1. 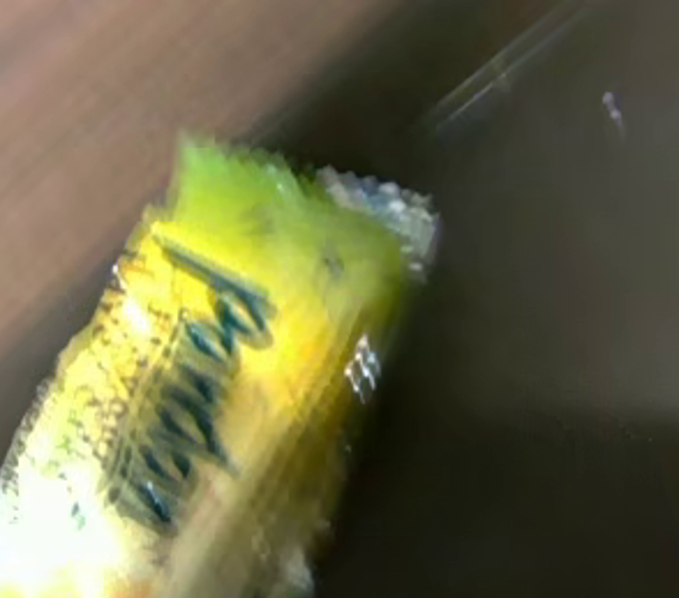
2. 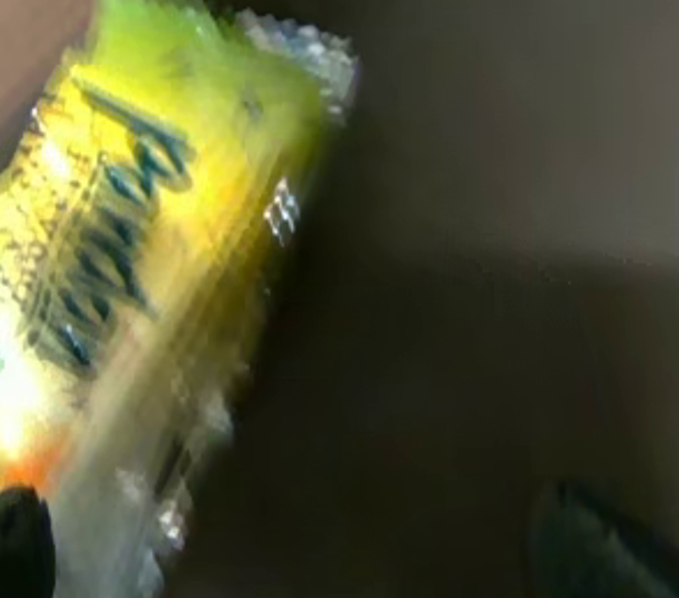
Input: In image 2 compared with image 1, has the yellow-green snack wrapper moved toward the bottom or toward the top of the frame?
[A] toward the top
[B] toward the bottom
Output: A
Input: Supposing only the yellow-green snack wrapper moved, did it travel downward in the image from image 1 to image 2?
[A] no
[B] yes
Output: A
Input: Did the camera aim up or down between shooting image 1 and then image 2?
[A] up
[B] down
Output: B
